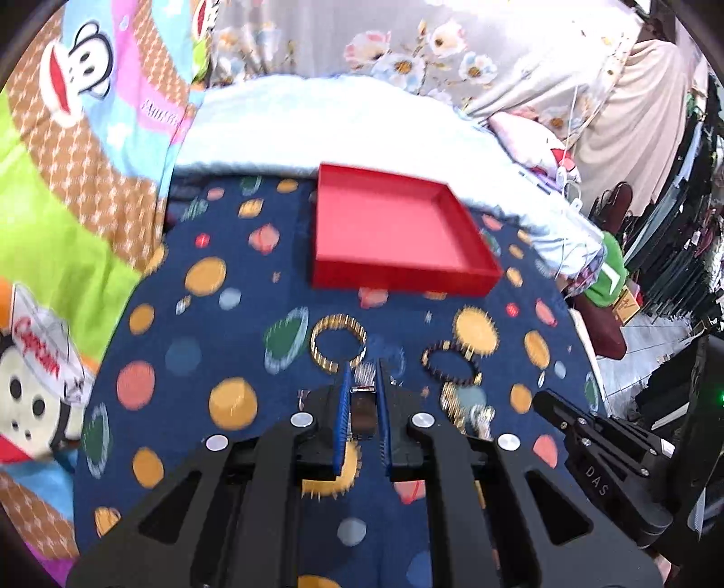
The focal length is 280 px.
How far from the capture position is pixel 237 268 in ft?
1.031

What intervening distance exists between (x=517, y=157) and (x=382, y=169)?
0.761 metres

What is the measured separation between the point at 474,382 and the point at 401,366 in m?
0.089

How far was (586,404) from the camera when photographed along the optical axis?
291 mm

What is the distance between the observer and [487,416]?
0.257 m

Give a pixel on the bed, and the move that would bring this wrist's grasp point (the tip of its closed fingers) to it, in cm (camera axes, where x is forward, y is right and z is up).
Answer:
(217,362), offset (10.7, -13.9, -3.1)

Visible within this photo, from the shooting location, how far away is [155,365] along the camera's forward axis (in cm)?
21.5

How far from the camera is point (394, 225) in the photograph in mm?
438

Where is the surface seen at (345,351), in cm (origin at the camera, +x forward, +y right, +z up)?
(28.0, -1.7, -5.8)

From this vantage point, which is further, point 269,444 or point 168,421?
point 168,421

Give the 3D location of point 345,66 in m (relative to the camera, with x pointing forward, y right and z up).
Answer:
(0.879, -0.068, 0.952)

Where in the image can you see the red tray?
(398, 276)

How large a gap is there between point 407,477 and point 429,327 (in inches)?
10.43

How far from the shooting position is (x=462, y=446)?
0.062 m

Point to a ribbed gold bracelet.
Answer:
[337,343]

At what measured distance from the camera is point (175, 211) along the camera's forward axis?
42.4 centimetres

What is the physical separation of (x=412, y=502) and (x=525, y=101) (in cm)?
144.6

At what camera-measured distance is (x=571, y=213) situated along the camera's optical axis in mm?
664

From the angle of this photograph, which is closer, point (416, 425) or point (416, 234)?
point (416, 425)

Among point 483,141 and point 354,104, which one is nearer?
point 354,104
